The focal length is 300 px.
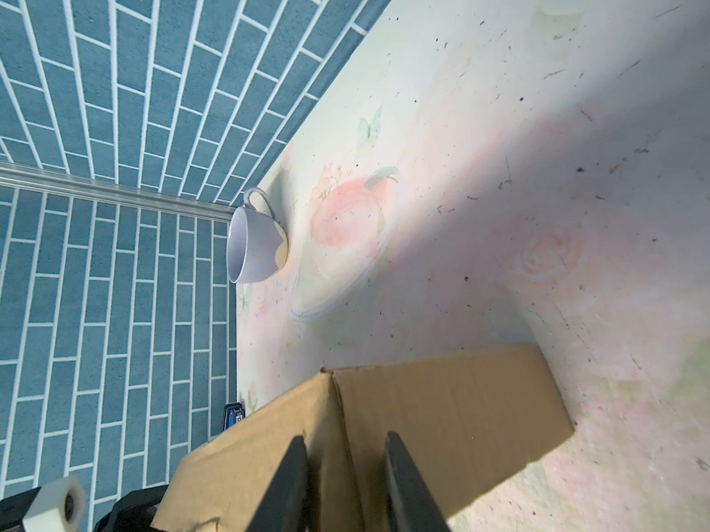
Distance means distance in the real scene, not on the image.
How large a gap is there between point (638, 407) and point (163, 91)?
24.62 inches

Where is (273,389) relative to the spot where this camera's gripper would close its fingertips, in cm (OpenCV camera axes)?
(-14.1, 15.2, 42.6)

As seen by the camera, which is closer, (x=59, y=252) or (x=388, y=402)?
(x=388, y=402)

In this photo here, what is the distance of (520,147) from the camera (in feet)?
0.73

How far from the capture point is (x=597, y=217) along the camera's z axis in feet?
0.61

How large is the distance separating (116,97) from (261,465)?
0.57 m

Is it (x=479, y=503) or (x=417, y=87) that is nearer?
(x=479, y=503)

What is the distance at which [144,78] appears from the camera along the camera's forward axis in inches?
17.03

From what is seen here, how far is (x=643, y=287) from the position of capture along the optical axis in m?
0.17

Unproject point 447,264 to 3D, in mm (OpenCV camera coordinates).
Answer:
(79, -1, 261)

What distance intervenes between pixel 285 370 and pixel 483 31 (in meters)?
0.47

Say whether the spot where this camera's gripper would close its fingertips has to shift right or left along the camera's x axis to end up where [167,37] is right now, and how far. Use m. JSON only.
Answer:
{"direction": "left", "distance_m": 0.241}

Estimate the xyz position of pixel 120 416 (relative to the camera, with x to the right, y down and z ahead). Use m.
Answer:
(-0.488, 0.293, 0.587)

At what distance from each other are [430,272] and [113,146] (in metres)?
0.64

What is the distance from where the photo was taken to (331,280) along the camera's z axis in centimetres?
40.3

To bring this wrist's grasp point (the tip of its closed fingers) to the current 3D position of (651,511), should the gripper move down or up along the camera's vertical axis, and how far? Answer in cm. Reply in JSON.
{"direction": "down", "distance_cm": 6.2}

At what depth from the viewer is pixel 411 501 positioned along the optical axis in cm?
6.7

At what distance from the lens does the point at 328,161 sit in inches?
17.11

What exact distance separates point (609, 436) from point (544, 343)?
0.174 feet

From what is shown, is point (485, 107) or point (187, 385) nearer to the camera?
point (485, 107)

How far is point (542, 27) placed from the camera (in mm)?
221

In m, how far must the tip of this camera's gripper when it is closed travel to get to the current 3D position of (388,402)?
0.02

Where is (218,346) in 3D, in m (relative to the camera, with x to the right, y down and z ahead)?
(-0.350, 0.193, 0.744)

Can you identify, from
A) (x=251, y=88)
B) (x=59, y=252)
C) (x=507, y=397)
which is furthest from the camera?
(x=59, y=252)

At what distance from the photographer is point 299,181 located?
499 mm

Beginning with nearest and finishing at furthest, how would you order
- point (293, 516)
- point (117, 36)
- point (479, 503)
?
point (293, 516) < point (479, 503) < point (117, 36)

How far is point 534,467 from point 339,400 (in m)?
0.18
